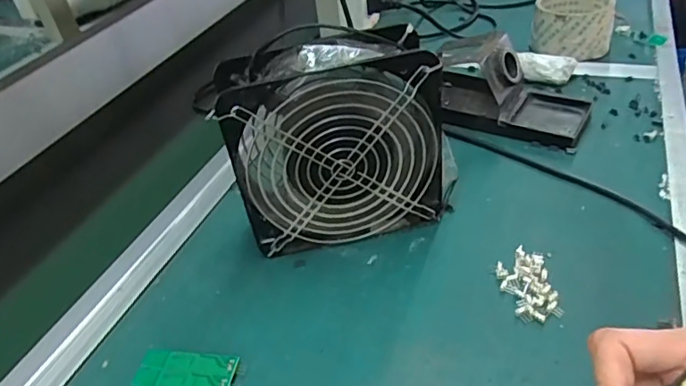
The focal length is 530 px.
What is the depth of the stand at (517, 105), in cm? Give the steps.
Edges: (443, 71), (591, 102)
Physical size ~ 14.7 cm
Size in the image = sqrt((591 - 443)**2 + (102 - 71)**2) = 151 px
Depth = focal length * physical size / size in the image = 530 * 14.7 / 151 = 51.6 cm
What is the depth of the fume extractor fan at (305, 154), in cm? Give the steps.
Edges: (193, 109), (439, 109)
Physical size ~ 18.3 cm
Size in the image = 439 - 193 = 246 px
Depth = focal length * physical size / size in the image = 530 * 18.3 / 246 = 39.4 cm
